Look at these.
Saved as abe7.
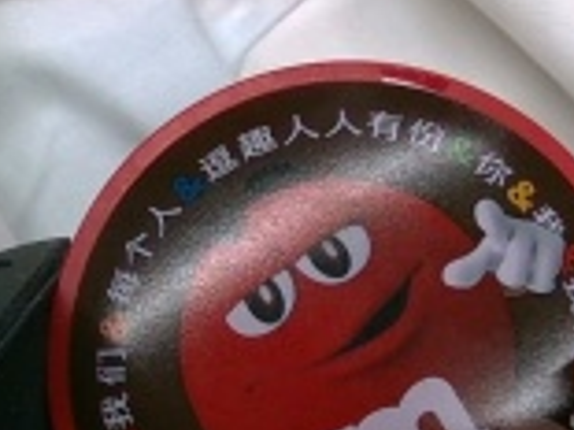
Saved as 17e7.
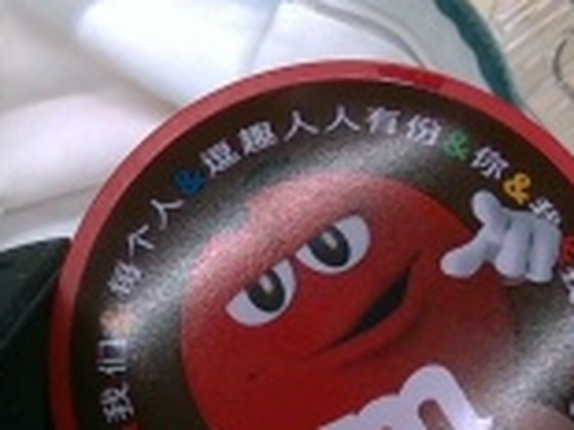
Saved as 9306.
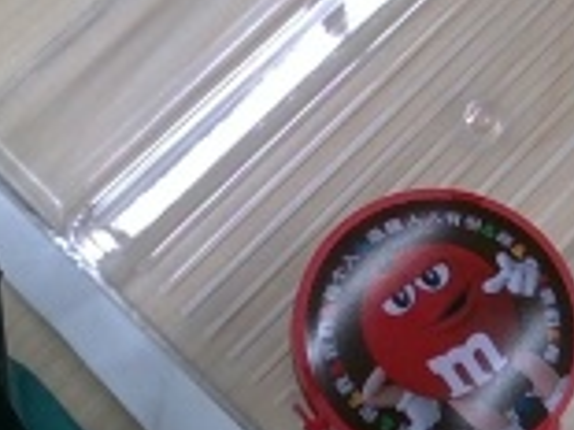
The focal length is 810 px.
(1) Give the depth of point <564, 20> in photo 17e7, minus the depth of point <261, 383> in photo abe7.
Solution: 23.7 cm
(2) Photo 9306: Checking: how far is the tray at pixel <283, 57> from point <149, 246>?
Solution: Roughly 8.1 cm
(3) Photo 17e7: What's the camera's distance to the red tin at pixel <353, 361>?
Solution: Roughly 8.6 cm
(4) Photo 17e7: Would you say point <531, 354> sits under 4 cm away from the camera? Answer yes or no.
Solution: No
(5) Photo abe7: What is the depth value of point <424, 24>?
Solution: Roughly 20.9 cm
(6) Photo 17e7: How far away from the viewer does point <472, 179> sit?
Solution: Roughly 9.0 cm
